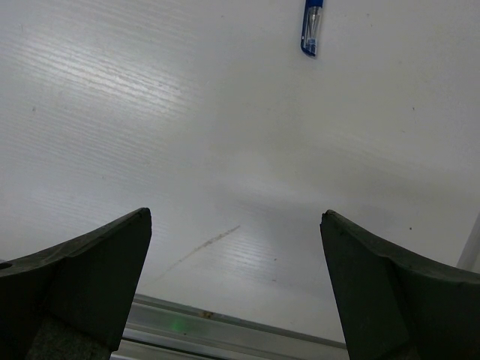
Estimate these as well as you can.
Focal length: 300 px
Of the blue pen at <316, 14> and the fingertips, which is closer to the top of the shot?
the blue pen at <316, 14>
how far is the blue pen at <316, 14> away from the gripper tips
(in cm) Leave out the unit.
18
